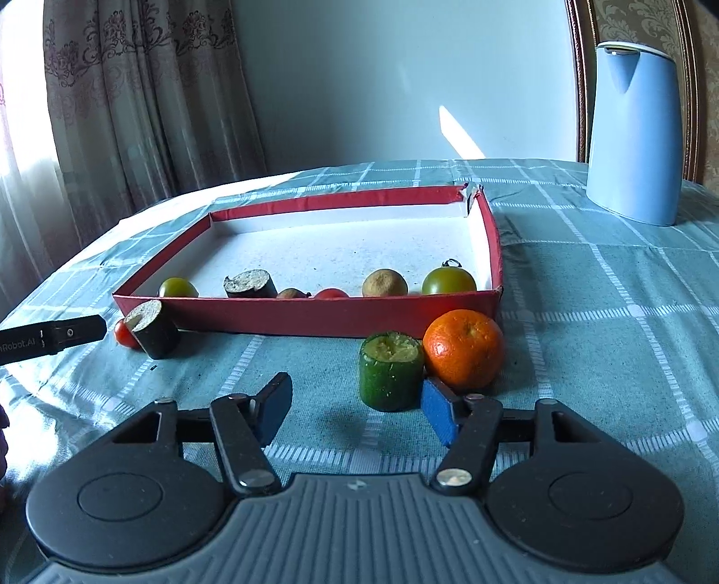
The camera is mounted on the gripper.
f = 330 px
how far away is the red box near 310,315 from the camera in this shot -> 201 mm
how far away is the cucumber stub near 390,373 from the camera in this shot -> 150 mm
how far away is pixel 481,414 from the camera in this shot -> 82 mm
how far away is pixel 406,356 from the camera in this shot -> 155 mm
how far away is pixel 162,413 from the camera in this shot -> 78 mm
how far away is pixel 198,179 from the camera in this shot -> 1016 mm
